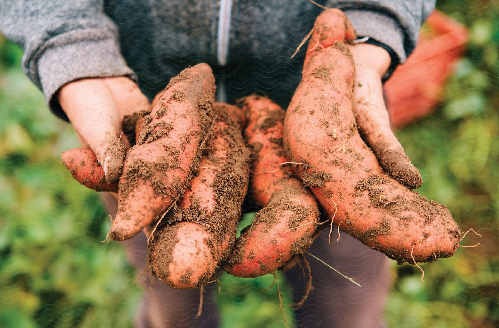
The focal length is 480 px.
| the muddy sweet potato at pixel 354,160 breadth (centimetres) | 6 |
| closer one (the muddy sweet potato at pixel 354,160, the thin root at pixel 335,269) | muddy sweet potato |
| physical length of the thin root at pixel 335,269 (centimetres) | 6 |
